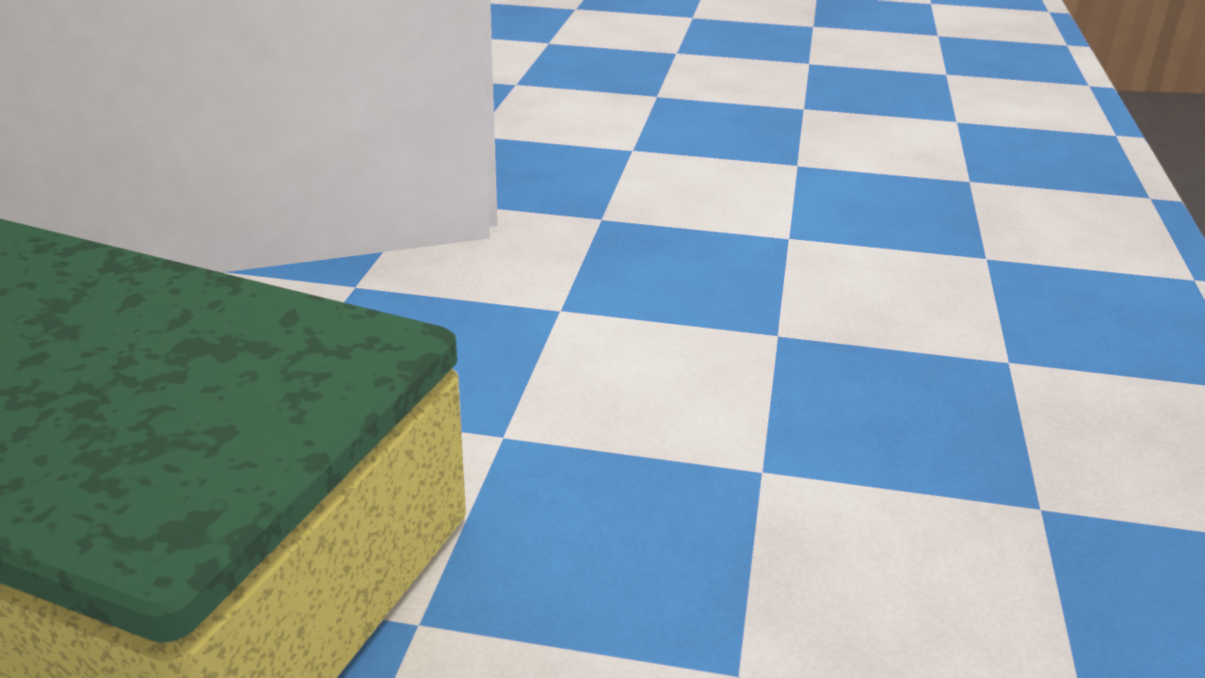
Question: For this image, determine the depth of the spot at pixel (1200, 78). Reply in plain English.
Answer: Its depth is about 283.8 cm.

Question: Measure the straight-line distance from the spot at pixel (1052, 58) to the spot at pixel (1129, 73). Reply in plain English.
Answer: The distance is about 275.2 cm.

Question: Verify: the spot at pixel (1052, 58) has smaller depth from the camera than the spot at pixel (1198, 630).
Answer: Nope.

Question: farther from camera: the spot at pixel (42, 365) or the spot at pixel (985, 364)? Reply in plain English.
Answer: The spot at pixel (985, 364) is deeper.

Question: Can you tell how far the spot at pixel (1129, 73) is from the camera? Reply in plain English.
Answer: 283.9 cm from the camera.

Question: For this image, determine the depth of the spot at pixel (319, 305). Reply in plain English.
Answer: Around 17.5 cm.

